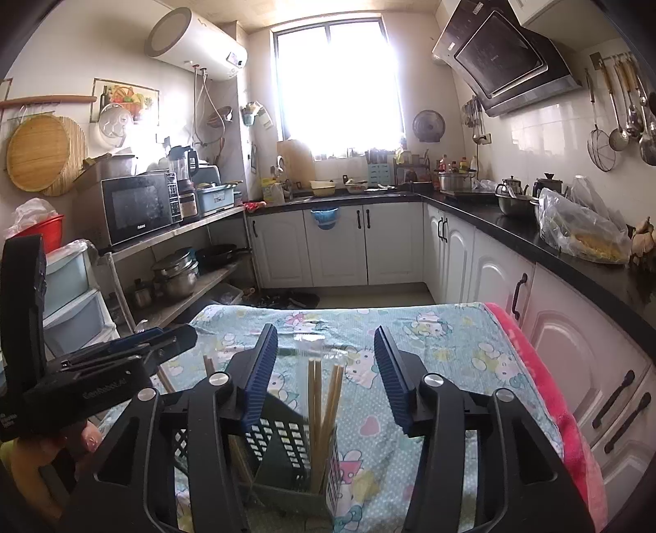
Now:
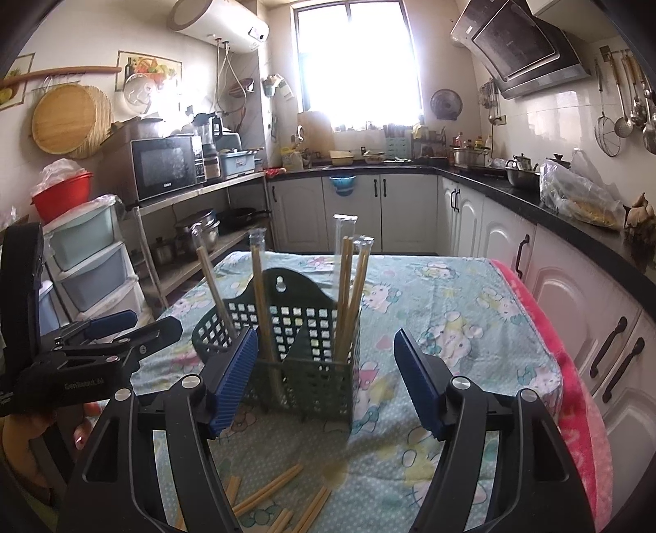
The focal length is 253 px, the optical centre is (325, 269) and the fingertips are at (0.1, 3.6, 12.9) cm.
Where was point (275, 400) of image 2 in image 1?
[252, 498]
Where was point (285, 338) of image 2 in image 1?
[255, 441]
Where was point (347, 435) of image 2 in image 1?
[330, 531]
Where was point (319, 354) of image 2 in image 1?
[295, 459]
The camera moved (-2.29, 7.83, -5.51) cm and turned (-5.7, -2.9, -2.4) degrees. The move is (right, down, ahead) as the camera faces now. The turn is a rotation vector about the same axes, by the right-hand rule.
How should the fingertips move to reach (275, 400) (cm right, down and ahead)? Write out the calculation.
In image 1: (252, 498)
Lens distortion: too large to triangulate
Estimated depth ≈ 26.2 cm
Right of the camera ≈ -5.9 cm
Down from the camera ≈ 15.3 cm
From the fingertips = (right, down, depth) − fingertips = (-5.9, 15.3, 26.2) − (0.1, 3.6, 12.9) = (-6.0, 11.7, 13.3) cm
Between the fingers? no
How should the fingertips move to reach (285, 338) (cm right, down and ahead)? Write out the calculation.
In image 1: (255, 441)
Lens distortion: too large to triangulate
Estimated depth ≈ 30.1 cm
Right of the camera ≈ -5.0 cm
Down from the camera ≈ 8.5 cm
From the fingertips = (right, down, depth) − fingertips = (-5.0, 8.5, 30.1) − (0.1, 3.6, 12.9) = (-5.1, 4.9, 17.2) cm
Between the fingers? no
